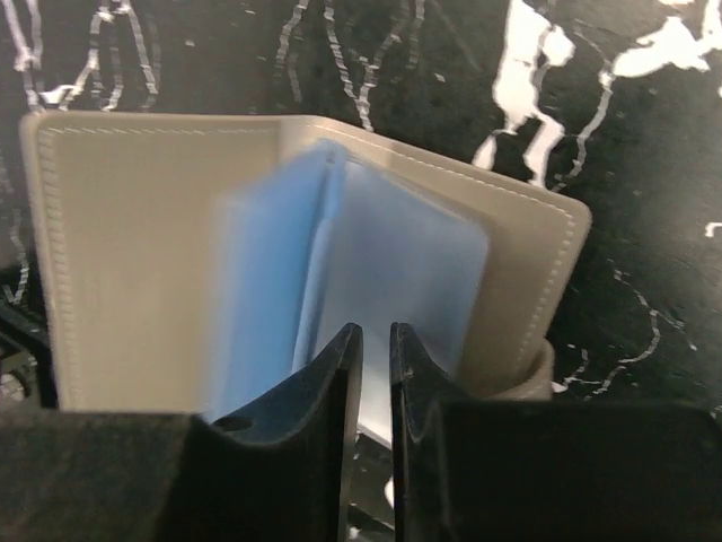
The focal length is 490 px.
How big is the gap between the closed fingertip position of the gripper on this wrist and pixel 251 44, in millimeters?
100

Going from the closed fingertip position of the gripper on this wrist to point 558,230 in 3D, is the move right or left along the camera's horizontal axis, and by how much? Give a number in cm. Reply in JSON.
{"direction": "right", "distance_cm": 4.9}

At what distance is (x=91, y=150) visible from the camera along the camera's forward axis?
0.125 meters

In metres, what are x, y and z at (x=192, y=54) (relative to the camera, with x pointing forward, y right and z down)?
(0.172, -0.057, -0.074)

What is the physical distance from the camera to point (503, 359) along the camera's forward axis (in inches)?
5.72

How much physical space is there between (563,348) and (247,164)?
107mm

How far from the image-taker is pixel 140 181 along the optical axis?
0.432 feet

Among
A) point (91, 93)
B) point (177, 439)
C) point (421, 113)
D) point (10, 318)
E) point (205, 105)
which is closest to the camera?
point (177, 439)

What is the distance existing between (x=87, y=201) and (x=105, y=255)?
15mm

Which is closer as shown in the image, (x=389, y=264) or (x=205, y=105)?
(x=389, y=264)

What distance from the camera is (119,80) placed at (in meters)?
0.193

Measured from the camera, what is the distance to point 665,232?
0.382 feet

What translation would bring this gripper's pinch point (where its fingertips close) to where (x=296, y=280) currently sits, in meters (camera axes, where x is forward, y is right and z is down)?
(0.011, -0.025, -0.016)

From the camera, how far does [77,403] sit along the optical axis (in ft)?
0.497

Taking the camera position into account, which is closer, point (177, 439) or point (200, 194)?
point (177, 439)

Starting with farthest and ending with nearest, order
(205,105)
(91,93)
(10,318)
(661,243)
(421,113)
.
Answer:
(10,318) > (91,93) > (205,105) > (421,113) > (661,243)

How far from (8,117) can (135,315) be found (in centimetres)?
15.7

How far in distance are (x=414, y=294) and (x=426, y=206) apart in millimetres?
27

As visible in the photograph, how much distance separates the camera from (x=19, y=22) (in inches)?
8.30

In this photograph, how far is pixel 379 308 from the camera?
154 millimetres

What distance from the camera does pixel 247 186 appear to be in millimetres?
146

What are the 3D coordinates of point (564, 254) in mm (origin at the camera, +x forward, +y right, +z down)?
(129, 55, -4)

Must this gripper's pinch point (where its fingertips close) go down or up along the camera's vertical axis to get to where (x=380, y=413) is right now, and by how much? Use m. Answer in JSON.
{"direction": "down", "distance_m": 0.030}

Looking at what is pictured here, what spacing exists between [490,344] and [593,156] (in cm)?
6.1

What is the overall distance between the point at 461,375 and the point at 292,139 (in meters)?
0.091

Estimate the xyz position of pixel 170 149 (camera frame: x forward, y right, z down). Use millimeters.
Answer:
(133, -50, -32)

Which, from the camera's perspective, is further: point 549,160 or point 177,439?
point 549,160
